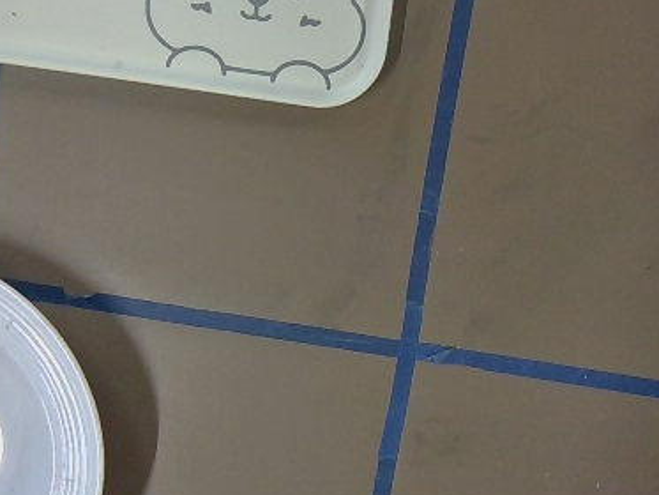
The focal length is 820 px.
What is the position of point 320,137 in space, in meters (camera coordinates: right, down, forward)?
(-0.005, -0.060, 0.442)

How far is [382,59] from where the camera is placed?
0.430 metres

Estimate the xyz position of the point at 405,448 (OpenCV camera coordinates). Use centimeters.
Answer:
(4.3, 11.2, 45.7)

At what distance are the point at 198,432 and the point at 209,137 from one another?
163 mm

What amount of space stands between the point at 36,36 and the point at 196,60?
8.6 cm

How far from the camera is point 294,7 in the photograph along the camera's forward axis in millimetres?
434

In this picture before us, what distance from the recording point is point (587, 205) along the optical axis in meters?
0.437

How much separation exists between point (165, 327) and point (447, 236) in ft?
0.535

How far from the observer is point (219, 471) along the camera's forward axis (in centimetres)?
46.5

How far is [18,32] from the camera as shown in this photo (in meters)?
0.444

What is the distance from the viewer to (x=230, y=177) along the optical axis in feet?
1.467

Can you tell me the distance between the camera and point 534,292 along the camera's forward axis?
1.455 ft

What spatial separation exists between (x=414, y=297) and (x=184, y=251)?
12.8 cm

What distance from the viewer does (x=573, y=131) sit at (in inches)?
17.04

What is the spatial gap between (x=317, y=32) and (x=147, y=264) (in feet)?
0.510

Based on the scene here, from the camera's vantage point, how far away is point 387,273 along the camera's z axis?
17.62 inches

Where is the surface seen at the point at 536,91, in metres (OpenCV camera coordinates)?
(0.111, -0.084, 0.432)

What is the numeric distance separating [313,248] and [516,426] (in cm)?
15.1
